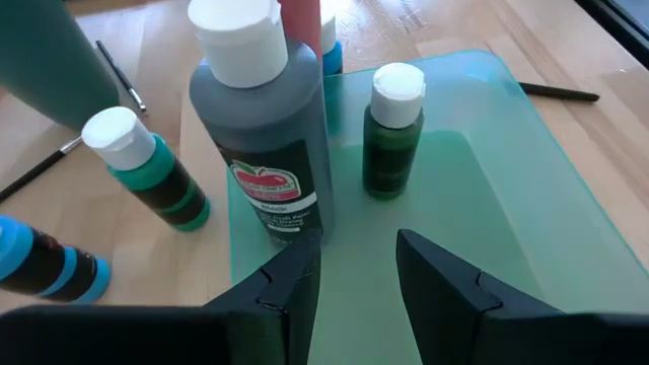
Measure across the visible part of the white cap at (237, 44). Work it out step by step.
True size ≈ 2.6 cm
Endpoints: (200, 44), (285, 44)
Size in the image = 285 − 200 = 85 px
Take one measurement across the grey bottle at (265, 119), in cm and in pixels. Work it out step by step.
True size ≈ 4.4 cm
Endpoints: (205, 125), (325, 114)
Size in the image = √((325 − 205)² + (125 − 114)²) = 121 px
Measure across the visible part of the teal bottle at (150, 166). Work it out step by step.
True size ≈ 3.1 cm
Endpoints: (130, 190), (168, 148)
Size in the image = √((168 − 130)² + (190 − 148)²) = 57 px
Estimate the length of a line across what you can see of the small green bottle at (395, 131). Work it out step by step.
True size ≈ 3.1 cm
Endpoints: (364, 129), (420, 133)
Size in the image = √((420 − 364)² + (133 − 129)²) = 56 px
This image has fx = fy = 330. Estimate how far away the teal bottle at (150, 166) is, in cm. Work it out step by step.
Distance = focal length × true size / size in the image = 330 × 3.1 / 57 = 17.9 cm
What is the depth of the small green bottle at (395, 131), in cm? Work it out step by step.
Distance = focal length × true size / size in the image = 330 × 3.1 / 56 = 18.3 cm
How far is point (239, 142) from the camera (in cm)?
11.6
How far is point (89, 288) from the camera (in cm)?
21.0
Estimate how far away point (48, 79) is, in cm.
24.4
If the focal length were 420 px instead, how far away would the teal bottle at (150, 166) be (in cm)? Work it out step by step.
Distance = focal length × true size / size in the image = 420 × 3.1 / 57 = 22.8 cm
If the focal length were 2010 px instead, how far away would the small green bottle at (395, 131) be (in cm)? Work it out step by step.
Distance = focal length × true size / size in the image = 2010 × 3.1 / 56 = 111.3 cm
